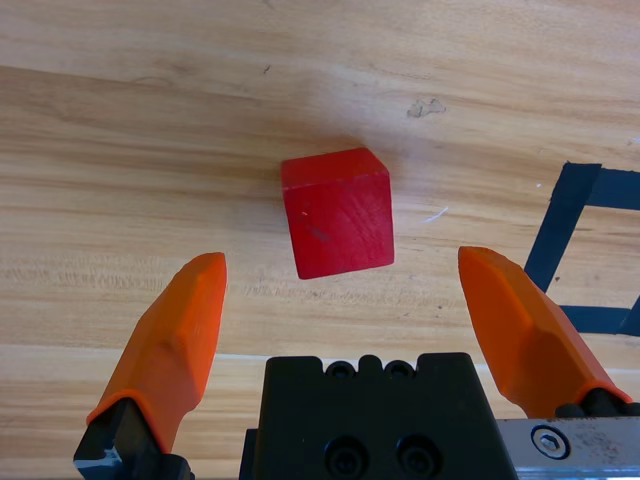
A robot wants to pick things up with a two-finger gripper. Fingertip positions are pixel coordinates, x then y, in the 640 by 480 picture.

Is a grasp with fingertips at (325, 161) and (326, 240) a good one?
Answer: No

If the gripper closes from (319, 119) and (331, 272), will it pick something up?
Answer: Yes

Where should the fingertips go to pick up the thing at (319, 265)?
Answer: [[263, 213], [400, 190]]

